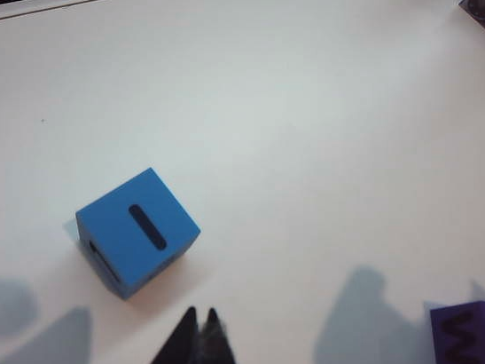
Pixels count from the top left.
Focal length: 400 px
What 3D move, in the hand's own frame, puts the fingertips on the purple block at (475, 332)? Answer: Right: 16.6 centimetres, then down: 15.1 centimetres, then forward: 11.8 centimetres
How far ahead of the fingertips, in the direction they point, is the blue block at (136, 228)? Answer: Roughly 11.7 centimetres
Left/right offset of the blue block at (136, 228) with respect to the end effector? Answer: Left: 5.0 centimetres
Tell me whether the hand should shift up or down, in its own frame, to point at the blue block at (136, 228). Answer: Down
